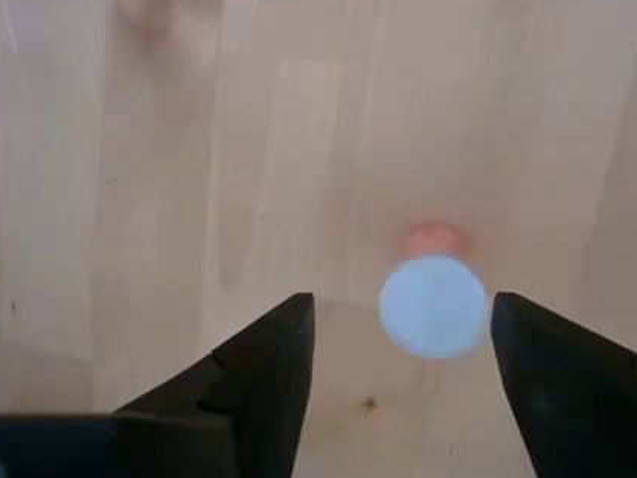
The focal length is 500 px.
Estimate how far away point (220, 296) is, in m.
0.19
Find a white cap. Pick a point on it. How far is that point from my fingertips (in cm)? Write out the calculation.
Where the fingertips would meet: at (399, 321), depth ≈ 11.0 cm
White cap: at (436, 306), depth ≈ 11.2 cm
Ahead = object depth - fingertip depth = 11.2 - 11.0 = 0.2 cm
Right of the fingertips ≈ 0.9 cm
Down from the fingertips ≈ -0.3 cm
Straight-line distance = √(ahead² + right² + down²) = √(0.2² + 0.9² + (-0.3)²) = 1.0 cm
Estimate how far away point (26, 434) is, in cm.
3.5
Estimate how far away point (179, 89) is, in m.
0.18
